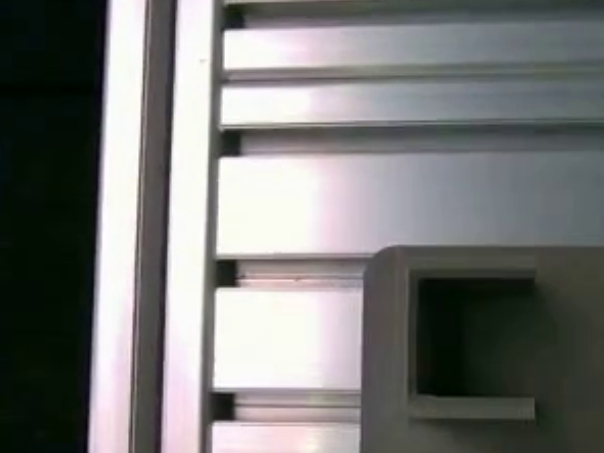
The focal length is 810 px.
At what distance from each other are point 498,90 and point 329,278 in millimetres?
75

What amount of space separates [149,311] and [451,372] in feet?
0.308

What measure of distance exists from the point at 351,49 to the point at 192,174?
0.061 metres

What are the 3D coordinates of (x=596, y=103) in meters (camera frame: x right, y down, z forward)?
(0.086, -0.036, 0.230)

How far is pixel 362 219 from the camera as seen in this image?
239 mm

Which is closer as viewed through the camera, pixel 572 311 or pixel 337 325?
pixel 572 311

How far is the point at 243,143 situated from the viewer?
0.257m

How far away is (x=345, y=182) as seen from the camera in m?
0.243

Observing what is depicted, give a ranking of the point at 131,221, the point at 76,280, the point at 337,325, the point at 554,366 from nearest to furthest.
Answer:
the point at 554,366, the point at 337,325, the point at 131,221, the point at 76,280

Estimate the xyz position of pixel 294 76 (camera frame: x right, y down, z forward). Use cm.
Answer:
(-0.1, -4.5, 25.7)

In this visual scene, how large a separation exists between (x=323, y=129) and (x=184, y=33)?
0.053m

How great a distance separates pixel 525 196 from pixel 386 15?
0.234 ft

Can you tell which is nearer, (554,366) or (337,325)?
(554,366)

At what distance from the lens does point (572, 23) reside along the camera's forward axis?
236 mm

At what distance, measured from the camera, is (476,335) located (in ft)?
0.719

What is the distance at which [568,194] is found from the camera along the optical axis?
226 mm

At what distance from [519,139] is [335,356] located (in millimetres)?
83

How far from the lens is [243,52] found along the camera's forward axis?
260 millimetres

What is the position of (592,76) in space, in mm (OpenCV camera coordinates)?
(85, -44, 232)

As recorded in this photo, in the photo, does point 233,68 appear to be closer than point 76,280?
Yes

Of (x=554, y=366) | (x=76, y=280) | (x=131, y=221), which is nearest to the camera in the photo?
(x=554, y=366)

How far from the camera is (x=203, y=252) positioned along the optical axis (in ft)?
0.819

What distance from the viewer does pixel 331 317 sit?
23.6 centimetres
